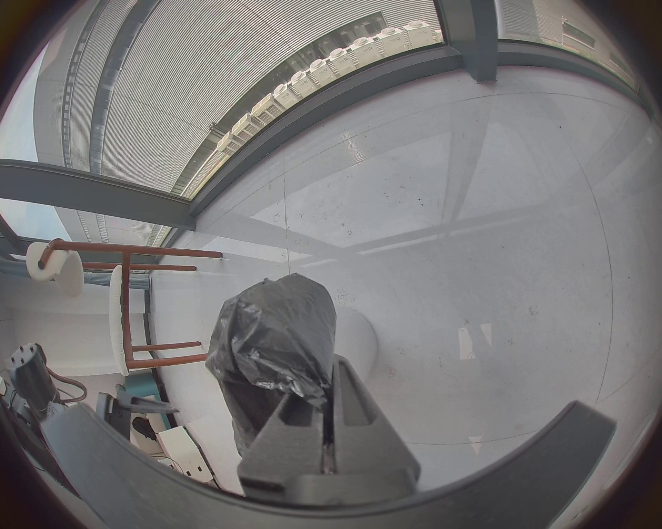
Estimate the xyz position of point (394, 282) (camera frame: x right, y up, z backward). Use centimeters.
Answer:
(13.1, -3.6, -35.3)

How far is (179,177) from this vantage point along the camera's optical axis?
2.261 feet

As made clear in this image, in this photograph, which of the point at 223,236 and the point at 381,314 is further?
the point at 223,236

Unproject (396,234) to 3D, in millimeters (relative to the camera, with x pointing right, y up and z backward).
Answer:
(137, 65, -356)

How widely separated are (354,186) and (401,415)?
54.9 centimetres

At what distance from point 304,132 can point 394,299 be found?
1.910 feet

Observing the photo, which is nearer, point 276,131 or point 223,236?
point 276,131

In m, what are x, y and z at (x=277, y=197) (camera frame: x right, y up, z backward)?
(-0.173, 0.220, -0.551)

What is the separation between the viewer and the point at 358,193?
40.6 cm

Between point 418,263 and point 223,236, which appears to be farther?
point 223,236

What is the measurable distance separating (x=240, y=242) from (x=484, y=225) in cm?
73.9

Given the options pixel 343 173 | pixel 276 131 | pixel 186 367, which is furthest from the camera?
pixel 186 367

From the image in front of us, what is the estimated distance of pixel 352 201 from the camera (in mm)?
412

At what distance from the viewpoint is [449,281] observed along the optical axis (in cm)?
29.8

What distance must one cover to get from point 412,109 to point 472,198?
0.280 meters

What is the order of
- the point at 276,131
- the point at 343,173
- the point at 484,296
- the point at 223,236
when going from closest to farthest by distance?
the point at 484,296 < the point at 343,173 < the point at 276,131 < the point at 223,236

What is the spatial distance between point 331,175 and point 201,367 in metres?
1.220

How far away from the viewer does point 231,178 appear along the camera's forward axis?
687mm

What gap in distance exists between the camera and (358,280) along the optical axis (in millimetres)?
393

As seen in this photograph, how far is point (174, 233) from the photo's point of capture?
1.076 m

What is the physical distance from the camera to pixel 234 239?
0.662 m

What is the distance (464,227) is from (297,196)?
436 millimetres

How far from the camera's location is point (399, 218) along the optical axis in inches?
13.97
